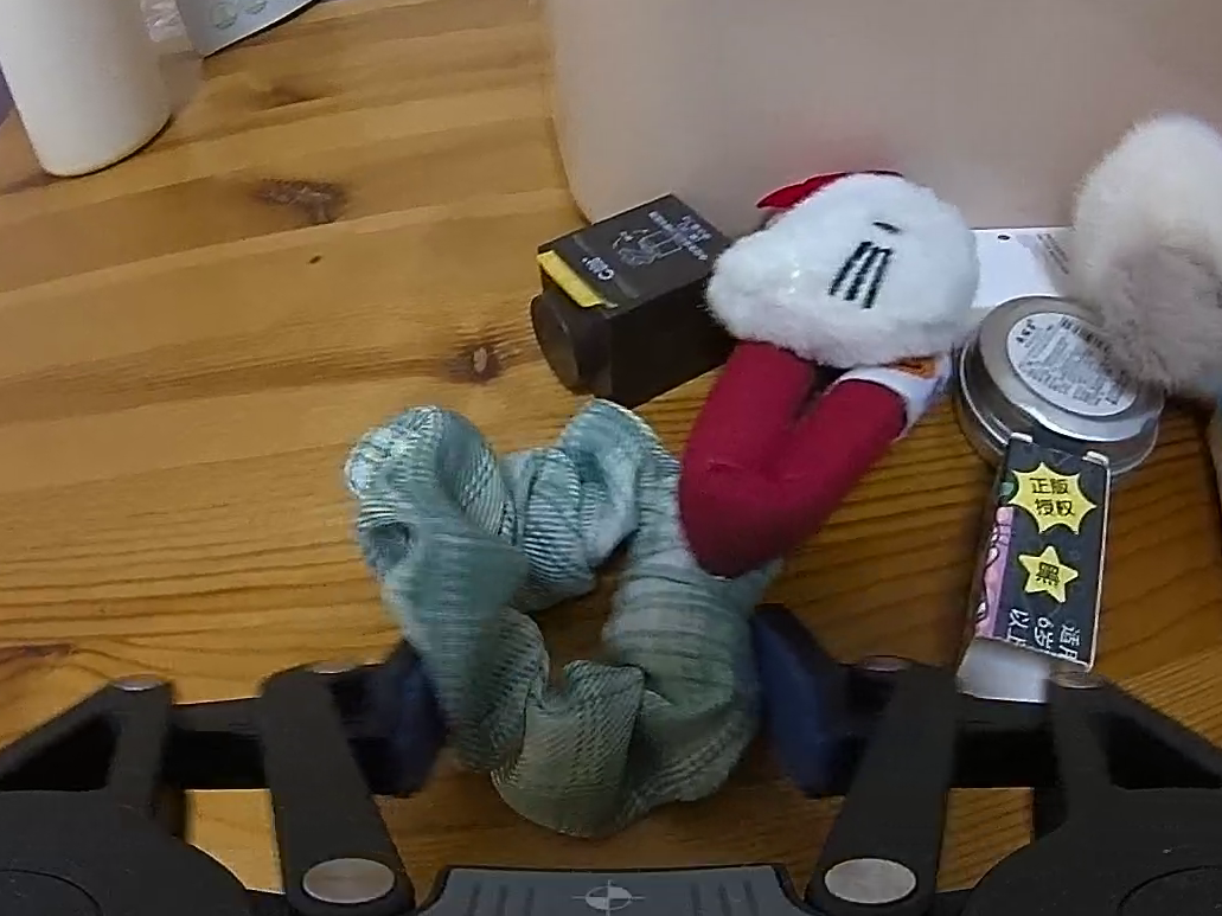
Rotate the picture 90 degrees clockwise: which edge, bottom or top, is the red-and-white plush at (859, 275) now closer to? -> bottom
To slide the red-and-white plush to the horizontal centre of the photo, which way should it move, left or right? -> left
